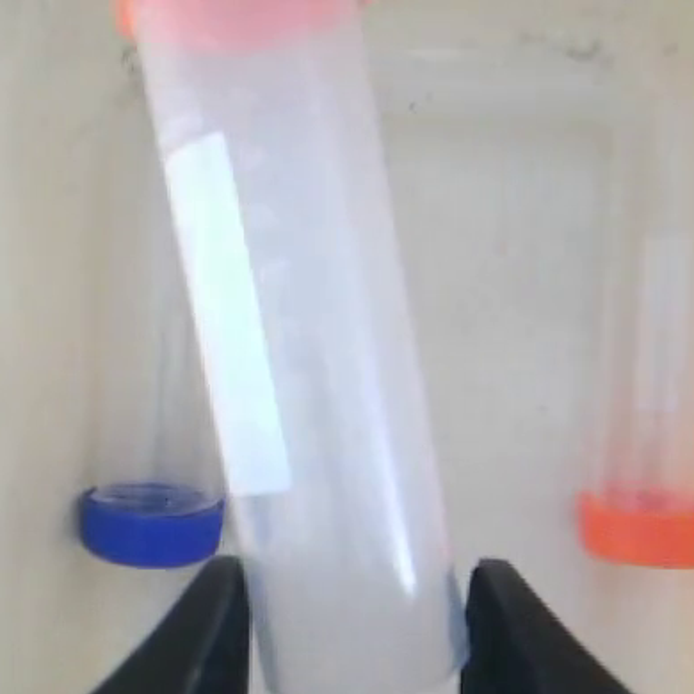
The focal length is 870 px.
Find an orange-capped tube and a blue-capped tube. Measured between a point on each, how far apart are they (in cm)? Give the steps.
Orange-capped tube: pixel (314, 356), depth ≈ 10.7 cm
Blue-capped tube: pixel (153, 520), depth ≈ 20.4 cm
Difference across the image ≈ 5.5 cm
Depth difference = 20.4 - 10.7 = 9.7 cm
Distance = sqrt(difference across the image^2 + depth difference^2) = sqrt(5.5^2 + 9.7^2) = 11.2 cm
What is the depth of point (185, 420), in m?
0.23
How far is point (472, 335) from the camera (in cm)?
21.8
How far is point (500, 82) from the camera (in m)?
0.21
